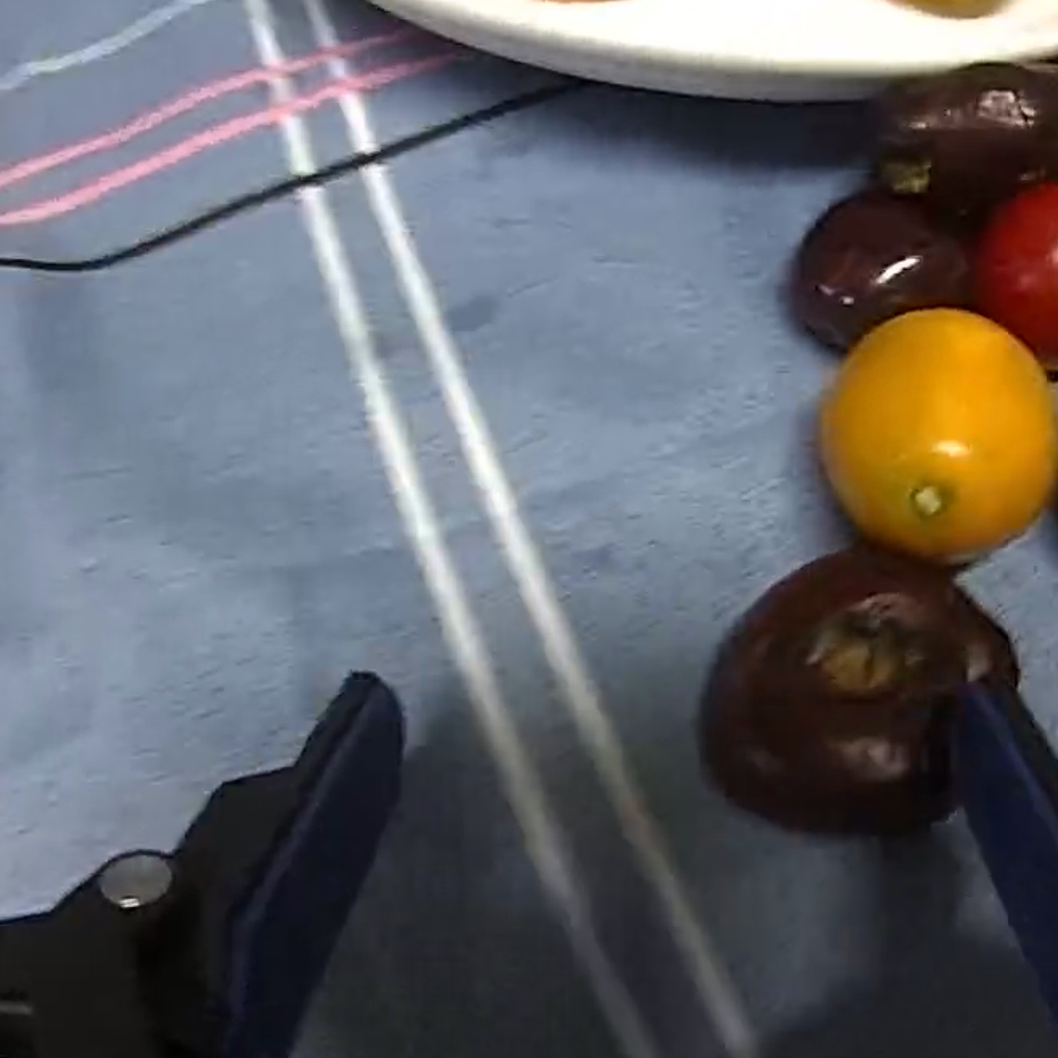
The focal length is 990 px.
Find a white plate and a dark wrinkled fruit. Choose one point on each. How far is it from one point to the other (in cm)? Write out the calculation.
White plate: pixel (767, 7), depth ≈ 20.7 cm
Dark wrinkled fruit: pixel (820, 703), depth ≈ 12.4 cm
Offset across the image ≈ 13.0 cm
Depth offset = 20.7 - 12.4 = 8.3 cm
Straight-line distance = √(offset across the image² + depth offset²) = √(13.0² + 8.3²) = 15.4 cm
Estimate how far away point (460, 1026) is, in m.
0.119
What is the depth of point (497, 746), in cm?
13.8
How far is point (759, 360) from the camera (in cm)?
17.4
